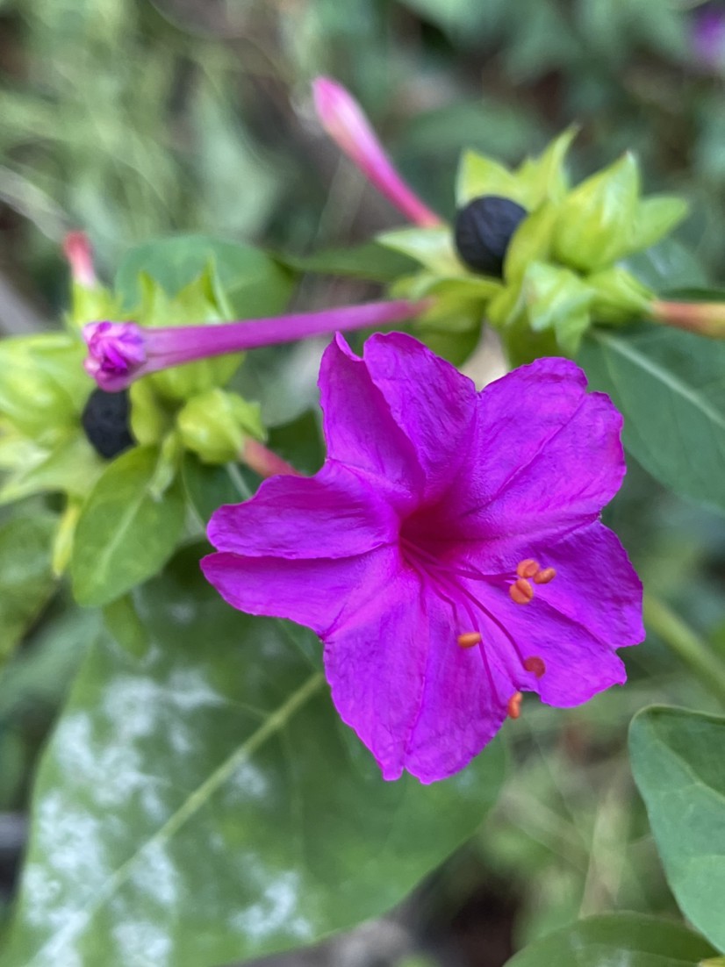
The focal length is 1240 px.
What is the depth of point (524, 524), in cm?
10.4
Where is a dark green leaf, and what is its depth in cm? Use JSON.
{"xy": [191, 260], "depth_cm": 13.0}
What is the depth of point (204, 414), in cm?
11.0
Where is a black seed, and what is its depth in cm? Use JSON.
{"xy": [487, 232], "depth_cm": 11.8}
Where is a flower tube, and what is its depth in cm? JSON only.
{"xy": [222, 340], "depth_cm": 11.0}
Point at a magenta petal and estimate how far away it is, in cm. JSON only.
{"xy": [412, 684], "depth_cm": 9.9}
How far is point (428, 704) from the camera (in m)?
0.100
